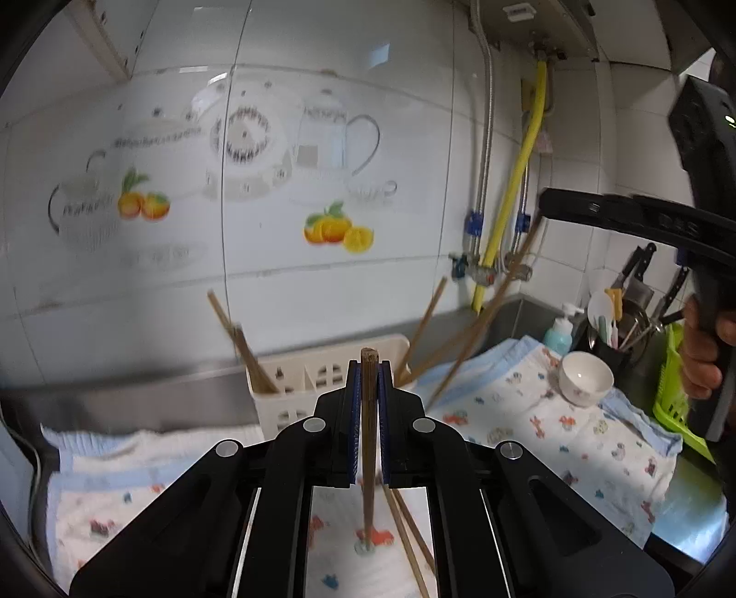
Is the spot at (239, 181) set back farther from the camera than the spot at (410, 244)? no
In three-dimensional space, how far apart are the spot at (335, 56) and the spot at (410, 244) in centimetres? The distance separating the spot at (335, 56) and the spot at (410, 244) is roughly 29.4cm.
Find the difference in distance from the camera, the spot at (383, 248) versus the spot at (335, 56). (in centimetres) From the viewpoint, the spot at (383, 248) is farther than the spot at (335, 56) by approximately 14.4cm.
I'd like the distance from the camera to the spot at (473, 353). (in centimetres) Looking through the camera, the spot at (473, 353) is about 59.1cm away.
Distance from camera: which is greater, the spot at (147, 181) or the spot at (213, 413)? Of the spot at (147, 181) and the spot at (213, 413), the one with the larger depth is the spot at (213, 413).
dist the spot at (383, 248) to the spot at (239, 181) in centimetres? Between the spot at (383, 248) and the spot at (239, 181), the distance is 21.6cm.
